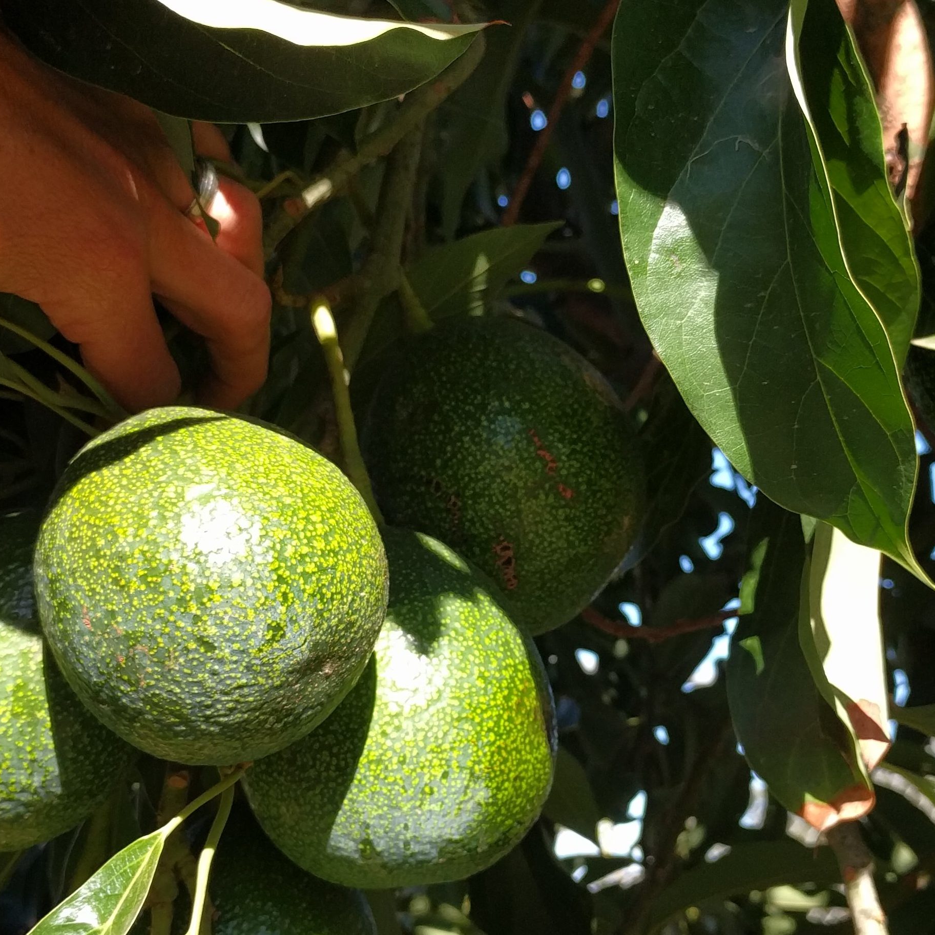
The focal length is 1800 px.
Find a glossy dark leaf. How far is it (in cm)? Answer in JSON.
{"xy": [785, 684], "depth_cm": 55.2}
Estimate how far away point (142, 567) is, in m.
0.42
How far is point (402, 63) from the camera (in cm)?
43.3
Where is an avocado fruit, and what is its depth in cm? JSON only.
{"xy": [207, 583], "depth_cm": 41.9}
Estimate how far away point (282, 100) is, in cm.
45.2
